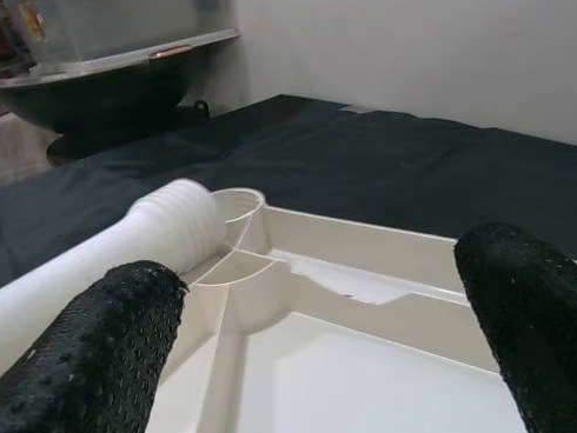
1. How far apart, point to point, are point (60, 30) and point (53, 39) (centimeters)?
4.5cm.
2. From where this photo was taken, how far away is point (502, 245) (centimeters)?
8.7cm.
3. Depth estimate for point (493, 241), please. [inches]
3.5in.
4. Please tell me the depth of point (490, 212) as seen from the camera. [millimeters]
343mm.
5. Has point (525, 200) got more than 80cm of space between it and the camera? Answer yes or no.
No.
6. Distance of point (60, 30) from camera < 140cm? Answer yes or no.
Yes.
